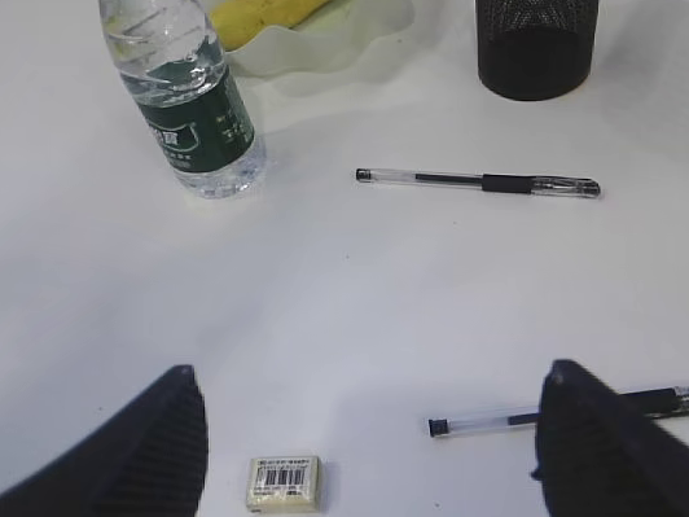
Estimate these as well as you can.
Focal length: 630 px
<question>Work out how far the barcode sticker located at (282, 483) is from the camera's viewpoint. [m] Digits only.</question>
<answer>0.291</answer>
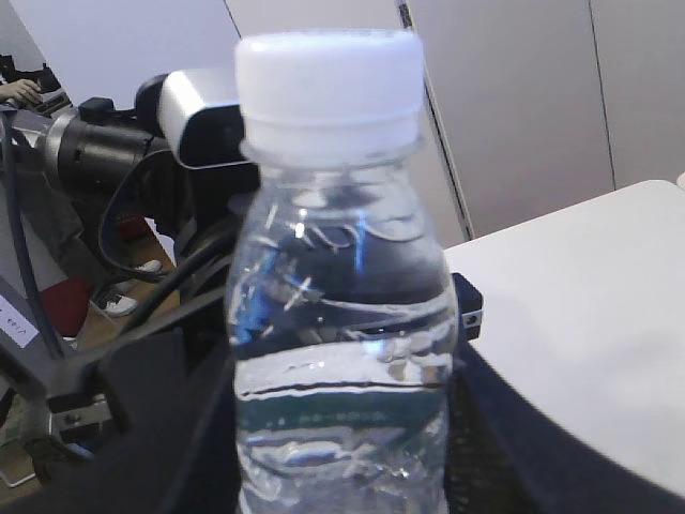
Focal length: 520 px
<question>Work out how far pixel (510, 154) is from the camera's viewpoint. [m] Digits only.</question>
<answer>1.297</answer>
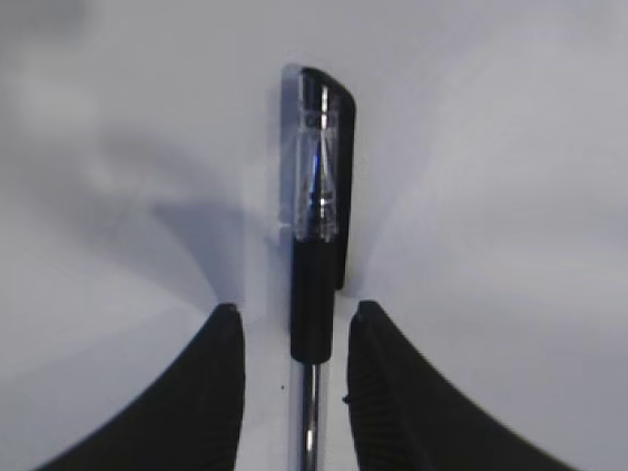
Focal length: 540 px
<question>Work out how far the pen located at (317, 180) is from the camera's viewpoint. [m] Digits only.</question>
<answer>0.121</answer>
